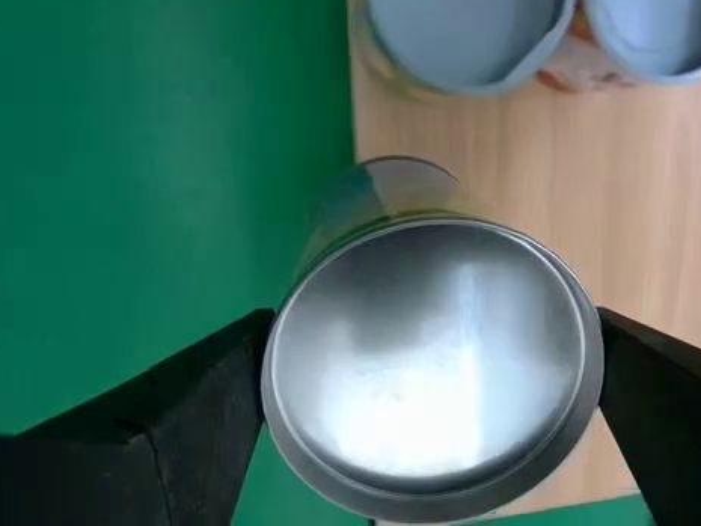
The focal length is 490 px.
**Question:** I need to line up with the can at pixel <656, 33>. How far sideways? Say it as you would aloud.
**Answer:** right: seventy-seven millimetres

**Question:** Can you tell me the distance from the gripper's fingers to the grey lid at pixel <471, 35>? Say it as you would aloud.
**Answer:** ninety-nine millimetres

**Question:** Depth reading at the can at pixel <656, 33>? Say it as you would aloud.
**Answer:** one hundred sixty-five millimetres

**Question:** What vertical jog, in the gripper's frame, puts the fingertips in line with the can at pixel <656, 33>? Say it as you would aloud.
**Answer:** up: sixty-eight millimetres

